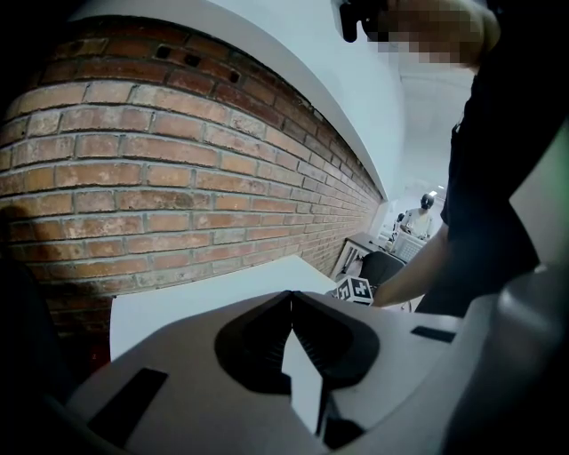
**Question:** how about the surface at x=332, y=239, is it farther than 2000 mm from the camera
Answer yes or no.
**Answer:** No

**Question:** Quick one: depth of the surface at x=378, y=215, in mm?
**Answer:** Roughly 2508 mm from the viewpoint.

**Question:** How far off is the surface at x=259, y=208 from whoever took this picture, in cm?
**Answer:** The camera is 47.5 cm from the surface at x=259, y=208.

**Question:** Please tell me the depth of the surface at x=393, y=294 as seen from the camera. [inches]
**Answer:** Its depth is about 10.4 in.

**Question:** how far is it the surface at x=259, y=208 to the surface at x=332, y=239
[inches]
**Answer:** Close to 33.8 in.

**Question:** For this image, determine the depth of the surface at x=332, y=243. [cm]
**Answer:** The depth is 116.2 cm.

